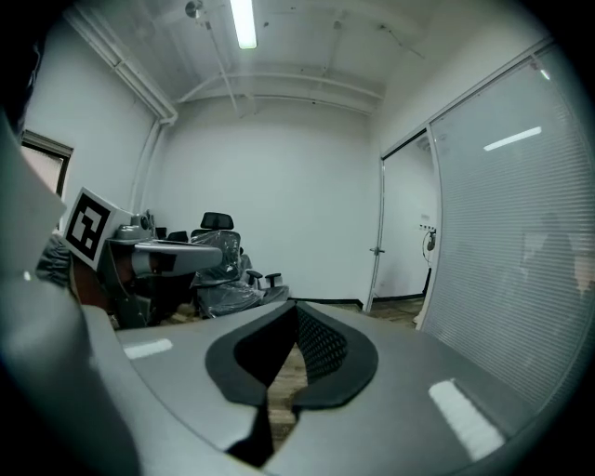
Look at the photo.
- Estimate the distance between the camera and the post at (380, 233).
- 1.72 m
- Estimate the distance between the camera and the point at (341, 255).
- 1.93 m
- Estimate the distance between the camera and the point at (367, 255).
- 1.95 m
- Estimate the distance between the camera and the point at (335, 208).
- 1.92 m
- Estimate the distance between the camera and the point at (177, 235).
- 1.59 m
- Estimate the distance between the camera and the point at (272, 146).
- 1.84 m
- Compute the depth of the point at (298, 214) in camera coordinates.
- 1.88 m
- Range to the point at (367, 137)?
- 1.94 m
